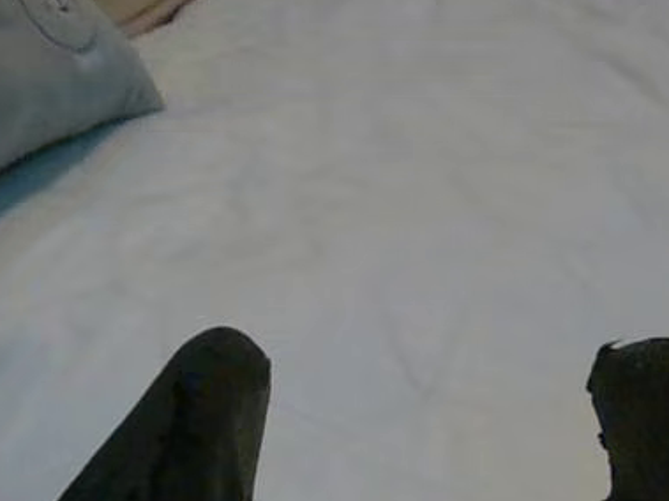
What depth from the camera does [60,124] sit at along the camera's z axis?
1.737ft

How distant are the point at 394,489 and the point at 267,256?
17.1 centimetres

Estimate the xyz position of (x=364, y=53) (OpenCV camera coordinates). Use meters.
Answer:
(0.027, -0.168, 0.629)

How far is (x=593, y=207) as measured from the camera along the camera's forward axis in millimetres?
415

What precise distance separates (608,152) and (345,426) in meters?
0.268

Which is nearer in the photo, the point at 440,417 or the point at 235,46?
the point at 440,417

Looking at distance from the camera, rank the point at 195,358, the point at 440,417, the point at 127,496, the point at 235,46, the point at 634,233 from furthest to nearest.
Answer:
the point at 235,46 > the point at 634,233 > the point at 440,417 > the point at 195,358 > the point at 127,496

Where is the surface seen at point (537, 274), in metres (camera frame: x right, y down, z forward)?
(0.108, 0.013, 0.375)

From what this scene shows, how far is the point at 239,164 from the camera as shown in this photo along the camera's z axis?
1.656 feet

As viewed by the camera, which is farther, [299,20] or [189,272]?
[299,20]

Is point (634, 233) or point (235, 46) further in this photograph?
point (235, 46)

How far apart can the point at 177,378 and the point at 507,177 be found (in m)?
0.392

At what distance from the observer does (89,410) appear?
0.334 meters

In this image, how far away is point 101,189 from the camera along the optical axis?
499 mm

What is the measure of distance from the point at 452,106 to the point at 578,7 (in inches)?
8.27

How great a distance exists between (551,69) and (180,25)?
15.00 inches

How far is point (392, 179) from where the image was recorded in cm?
46.6

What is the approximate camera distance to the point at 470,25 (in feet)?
2.129

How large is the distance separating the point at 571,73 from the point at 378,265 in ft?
0.874

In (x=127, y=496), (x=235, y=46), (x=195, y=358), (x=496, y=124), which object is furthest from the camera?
(x=235, y=46)

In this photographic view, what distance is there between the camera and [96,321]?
384 millimetres

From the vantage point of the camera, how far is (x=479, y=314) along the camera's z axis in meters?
0.356

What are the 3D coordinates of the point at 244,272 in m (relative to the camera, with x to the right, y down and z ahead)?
(-0.050, 0.013, 0.404)
